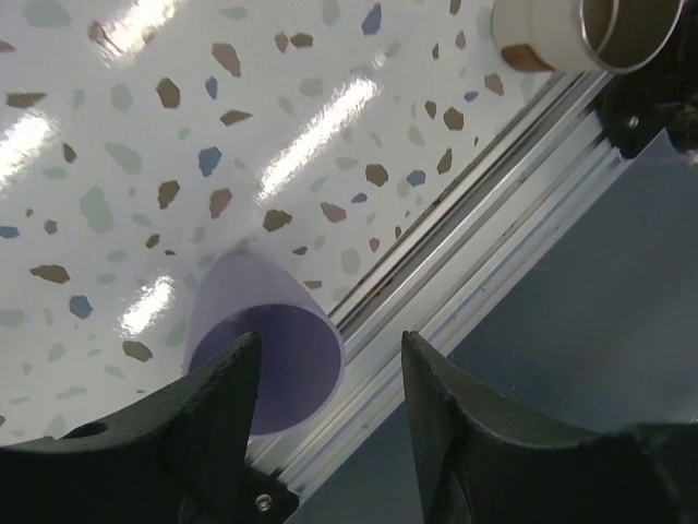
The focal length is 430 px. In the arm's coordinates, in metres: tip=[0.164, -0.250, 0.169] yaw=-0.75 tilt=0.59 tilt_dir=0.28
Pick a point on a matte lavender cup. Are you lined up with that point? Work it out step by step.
Matte lavender cup: pixel (245, 295)
Where the gripper would land: (264, 227)
Gap right in the image ≈ -0.024 m
Gap up in the image ≈ -0.007 m
Image right, in the arm's axes = (cos(yaw), sin(yaw)) = (cos(-0.75), sin(-0.75)) = (0.732, -0.682)
Image up, in the arm's axes = (-sin(yaw), cos(yaw)) = (0.682, 0.732)
Move = gap right × image right + gap up × image up = -0.024 × (0.732, -0.682) + (-0.007) × (0.682, 0.732) = (-0.022, 0.011) m
Target = tip + move = (0.164, -0.250) + (-0.022, 0.011) = (0.142, -0.239) m
Length of the move = √((-0.022)² + 0.011²) = 0.025 m
Lined up (within 0.02 m)? 0.025 ≥ 0.02, so no
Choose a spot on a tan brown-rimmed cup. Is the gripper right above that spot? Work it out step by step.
Tan brown-rimmed cup: pixel (541, 35)
Where the gripper would land: (264, 227)
Gap right in the image ≈ 0.166 m
Gap up in the image ≈ 0.120 m
Image right, in the arm's axes = (cos(yaw), sin(yaw)) = (cos(-0.75), sin(-0.75)) = (0.732, -0.682)
Image up, in the arm's axes = (-sin(yaw), cos(yaw)) = (0.682, 0.732)
Move = gap right × image right + gap up × image up = 0.166 × (0.732, -0.682) + 0.120 × (0.682, 0.732) = (0.203, -0.025) m
Target = tip + move = (0.164, -0.250) + (0.203, -0.025) = (0.367, -0.275) m
Length of the move = √(0.203² + (-0.025)²) = 0.205 m
Lined up (within 0.02 m)? 0.205 ≥ 0.02, so no
